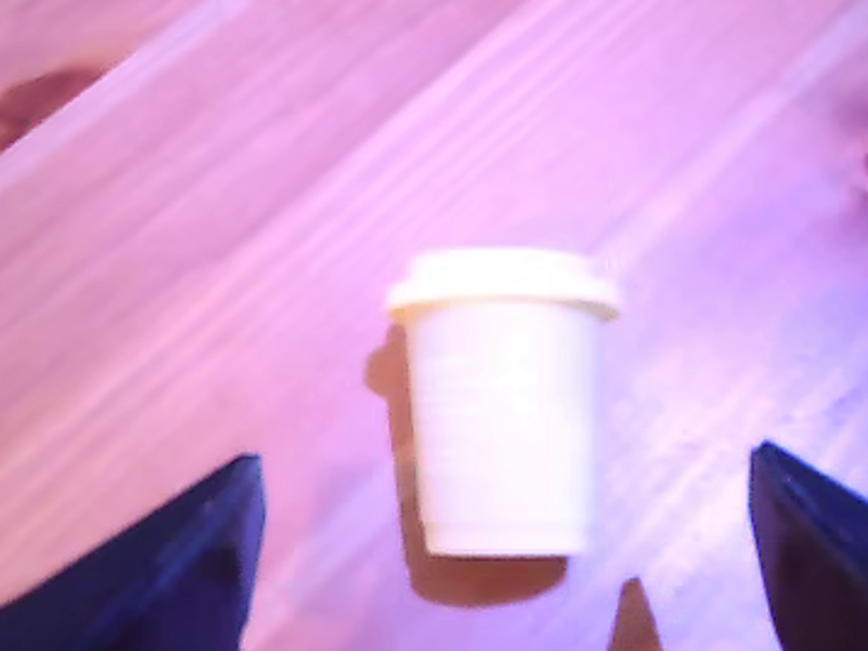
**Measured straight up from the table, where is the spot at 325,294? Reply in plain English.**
It's 0 mm up.

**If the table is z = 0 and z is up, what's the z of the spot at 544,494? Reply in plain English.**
It's 23 mm up.

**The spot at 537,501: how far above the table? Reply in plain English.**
It's 23 mm up.

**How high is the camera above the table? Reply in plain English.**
The camera is at 181 mm.

